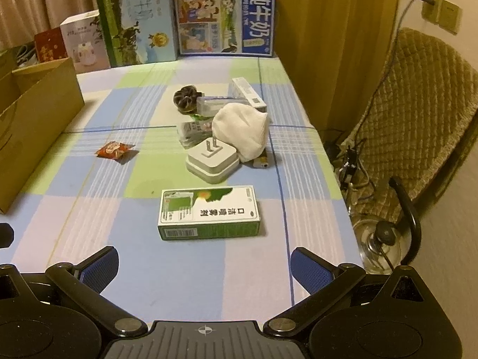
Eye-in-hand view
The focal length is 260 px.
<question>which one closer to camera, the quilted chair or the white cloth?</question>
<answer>the white cloth</answer>
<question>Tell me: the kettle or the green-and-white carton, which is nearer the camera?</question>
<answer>the green-and-white carton</answer>
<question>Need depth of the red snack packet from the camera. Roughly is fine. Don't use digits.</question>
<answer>seventeen inches</answer>
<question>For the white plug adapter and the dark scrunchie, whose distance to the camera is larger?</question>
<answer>the dark scrunchie</answer>
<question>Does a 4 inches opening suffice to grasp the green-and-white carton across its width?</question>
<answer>yes</answer>
